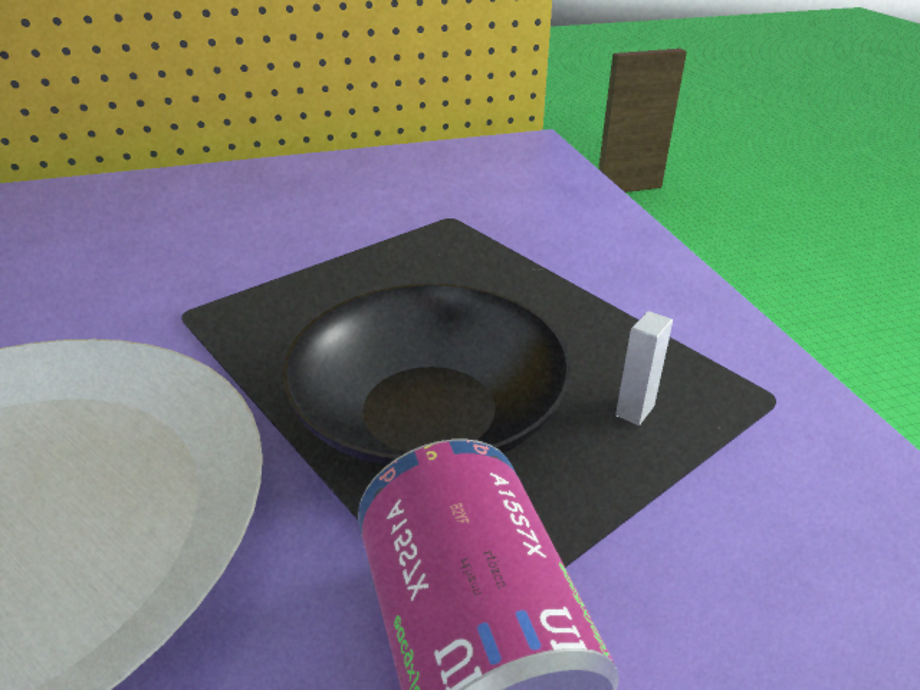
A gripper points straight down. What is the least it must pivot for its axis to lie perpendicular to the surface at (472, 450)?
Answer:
22 degrees
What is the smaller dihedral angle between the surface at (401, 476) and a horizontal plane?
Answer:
30 degrees
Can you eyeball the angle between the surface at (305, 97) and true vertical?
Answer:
0 degrees
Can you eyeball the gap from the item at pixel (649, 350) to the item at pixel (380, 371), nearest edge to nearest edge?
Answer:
31 mm
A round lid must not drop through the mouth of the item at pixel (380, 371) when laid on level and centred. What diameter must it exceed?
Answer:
156 mm
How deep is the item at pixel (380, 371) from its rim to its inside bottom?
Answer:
37 mm
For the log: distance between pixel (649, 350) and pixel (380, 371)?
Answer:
165 mm
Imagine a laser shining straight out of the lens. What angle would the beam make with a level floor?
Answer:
36 degrees
